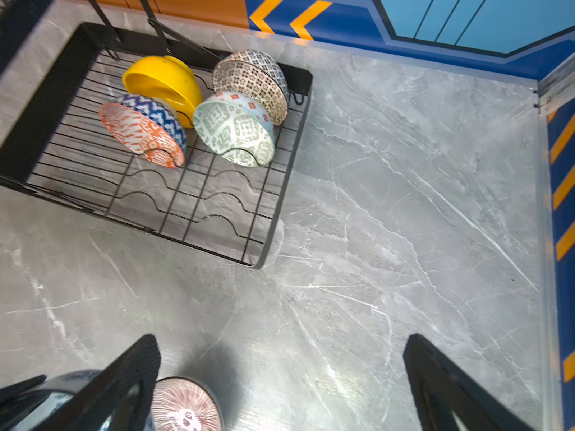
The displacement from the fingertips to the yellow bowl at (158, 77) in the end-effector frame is 161 mm to the left, 89 mm up and 295 mm forward.
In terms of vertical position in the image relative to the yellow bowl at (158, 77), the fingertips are further down.
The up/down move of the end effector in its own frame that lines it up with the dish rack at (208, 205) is 79 mm down.
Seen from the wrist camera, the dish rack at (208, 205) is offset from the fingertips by 115 mm to the left.
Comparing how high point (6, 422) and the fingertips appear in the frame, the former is lower.
